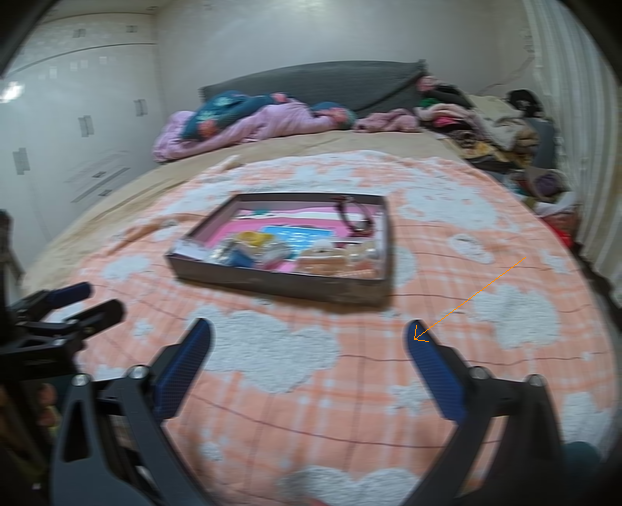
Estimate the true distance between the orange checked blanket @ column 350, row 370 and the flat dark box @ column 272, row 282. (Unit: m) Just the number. 0.128
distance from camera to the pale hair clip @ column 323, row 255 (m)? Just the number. 0.278
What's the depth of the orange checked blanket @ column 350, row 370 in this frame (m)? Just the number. 0.201
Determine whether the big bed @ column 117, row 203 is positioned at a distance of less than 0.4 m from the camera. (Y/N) N.
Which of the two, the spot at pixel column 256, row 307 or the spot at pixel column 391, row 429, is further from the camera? spot at pixel column 256, row 307
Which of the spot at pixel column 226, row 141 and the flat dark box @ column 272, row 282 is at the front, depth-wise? flat dark box @ column 272, row 282
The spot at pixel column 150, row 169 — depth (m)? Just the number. 2.206
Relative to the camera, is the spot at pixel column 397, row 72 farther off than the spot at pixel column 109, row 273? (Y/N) Y.
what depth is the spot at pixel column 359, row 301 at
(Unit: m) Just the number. 0.254
